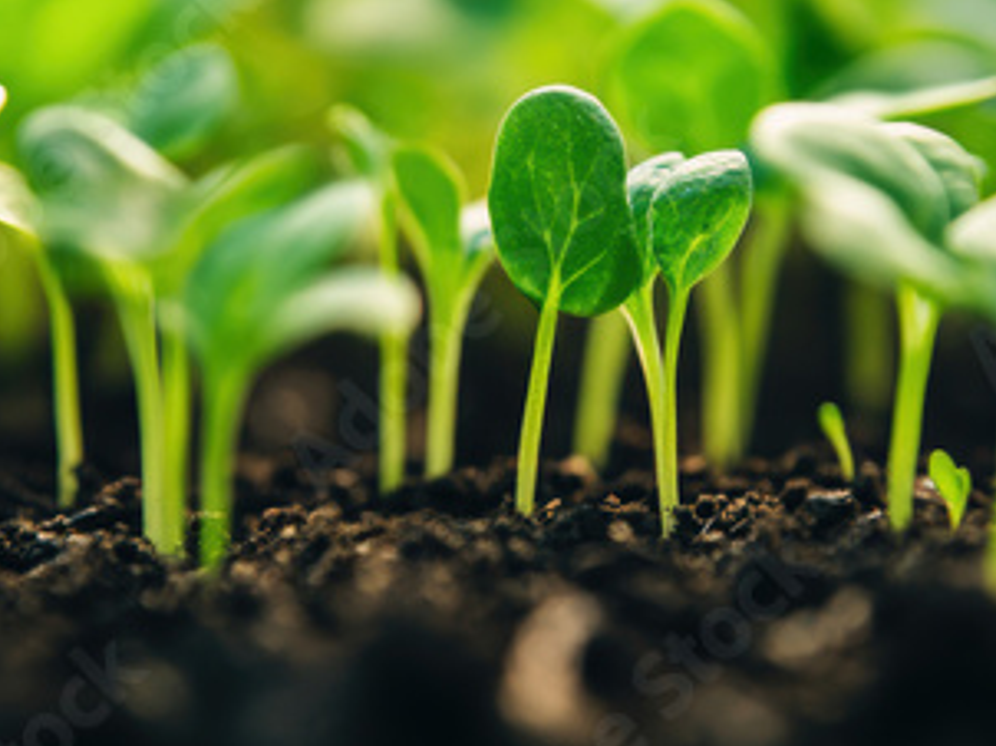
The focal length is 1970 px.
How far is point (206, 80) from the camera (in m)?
0.204
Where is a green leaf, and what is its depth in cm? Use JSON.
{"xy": [565, 203], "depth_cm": 17.7}
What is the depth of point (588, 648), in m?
0.157
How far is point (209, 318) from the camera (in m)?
0.162
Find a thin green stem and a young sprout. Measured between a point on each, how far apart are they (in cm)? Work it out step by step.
Thin green stem: pixel (394, 368), depth ≈ 20.9 cm
Young sprout: pixel (694, 117), depth ≈ 20.5 cm
Offset across the image ≈ 4.1 cm
Depth offset = 20.9 - 20.5 = 0.4 cm
Total distance = √(offset across the image² + depth offset²) = √(4.1² + 0.4²) = 4.1 cm
